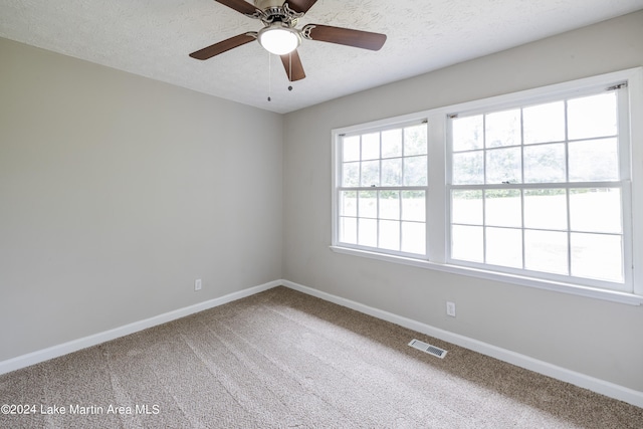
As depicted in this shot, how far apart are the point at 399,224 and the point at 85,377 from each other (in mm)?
2914

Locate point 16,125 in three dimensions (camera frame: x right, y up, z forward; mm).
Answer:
(-2324, 681, 2098)

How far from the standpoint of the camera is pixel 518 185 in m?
2.20

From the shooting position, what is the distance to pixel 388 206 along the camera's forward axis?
303cm

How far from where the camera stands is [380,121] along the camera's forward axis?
296 centimetres

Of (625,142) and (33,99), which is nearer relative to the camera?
(625,142)

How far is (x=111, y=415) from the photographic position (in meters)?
1.68

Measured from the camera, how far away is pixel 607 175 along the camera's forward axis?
1.88m

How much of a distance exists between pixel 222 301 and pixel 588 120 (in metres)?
3.83

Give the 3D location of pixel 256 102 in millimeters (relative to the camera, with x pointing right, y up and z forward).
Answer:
(-822, 1415, 3492)

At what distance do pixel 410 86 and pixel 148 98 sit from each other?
2.62 meters

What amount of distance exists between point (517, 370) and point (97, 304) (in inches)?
140

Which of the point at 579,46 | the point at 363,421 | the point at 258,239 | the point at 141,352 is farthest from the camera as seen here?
the point at 258,239

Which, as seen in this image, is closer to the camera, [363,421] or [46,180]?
[363,421]

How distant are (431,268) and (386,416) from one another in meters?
1.34

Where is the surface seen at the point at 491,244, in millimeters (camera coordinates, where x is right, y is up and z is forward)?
(1455, -258, 2352)

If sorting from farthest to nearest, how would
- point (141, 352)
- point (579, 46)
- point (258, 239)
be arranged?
point (258, 239) → point (141, 352) → point (579, 46)

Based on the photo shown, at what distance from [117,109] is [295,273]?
274cm

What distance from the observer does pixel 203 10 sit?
1745 mm

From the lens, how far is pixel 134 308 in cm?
270

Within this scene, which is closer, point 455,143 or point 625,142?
point 625,142

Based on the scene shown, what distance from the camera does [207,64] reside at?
2.46 meters

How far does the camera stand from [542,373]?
205cm
